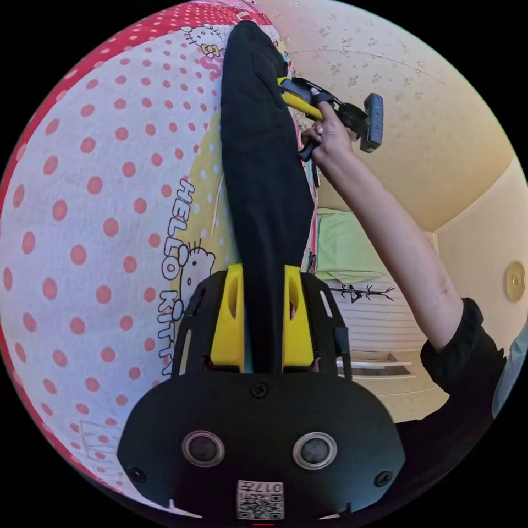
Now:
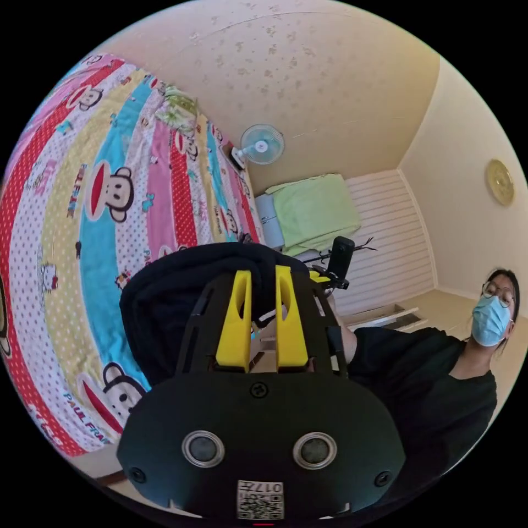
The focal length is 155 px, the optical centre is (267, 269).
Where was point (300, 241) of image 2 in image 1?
[331, 269]
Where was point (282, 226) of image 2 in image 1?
[320, 249]
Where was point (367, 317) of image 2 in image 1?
[359, 357]
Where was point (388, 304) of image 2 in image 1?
[383, 351]
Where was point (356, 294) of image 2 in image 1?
[360, 333]
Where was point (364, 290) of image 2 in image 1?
[368, 332]
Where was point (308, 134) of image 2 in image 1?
[379, 178]
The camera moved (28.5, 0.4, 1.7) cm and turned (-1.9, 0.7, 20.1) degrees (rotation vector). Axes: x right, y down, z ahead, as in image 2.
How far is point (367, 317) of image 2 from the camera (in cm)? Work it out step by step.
In image 1: (359, 357)
Lens distortion: too large to triangulate
Estimated depth ≈ 170.4 cm
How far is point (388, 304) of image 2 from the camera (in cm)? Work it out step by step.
In image 1: (383, 351)
Lens distortion: too large to triangulate
Estimated depth ≈ 161.8 cm
